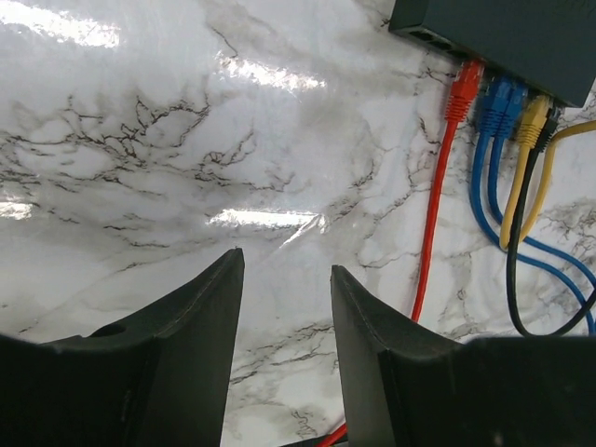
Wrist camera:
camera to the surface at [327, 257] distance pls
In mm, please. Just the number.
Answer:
225
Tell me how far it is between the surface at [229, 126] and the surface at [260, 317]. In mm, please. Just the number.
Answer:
112
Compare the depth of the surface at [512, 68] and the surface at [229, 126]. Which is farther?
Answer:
surface at [512, 68]
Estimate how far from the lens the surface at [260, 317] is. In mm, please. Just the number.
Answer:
218
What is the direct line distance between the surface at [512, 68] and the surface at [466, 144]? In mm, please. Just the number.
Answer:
53
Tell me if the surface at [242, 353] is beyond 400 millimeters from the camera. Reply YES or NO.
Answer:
NO
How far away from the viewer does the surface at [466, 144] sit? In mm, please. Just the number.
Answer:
244
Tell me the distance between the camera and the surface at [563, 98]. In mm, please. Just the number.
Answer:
235
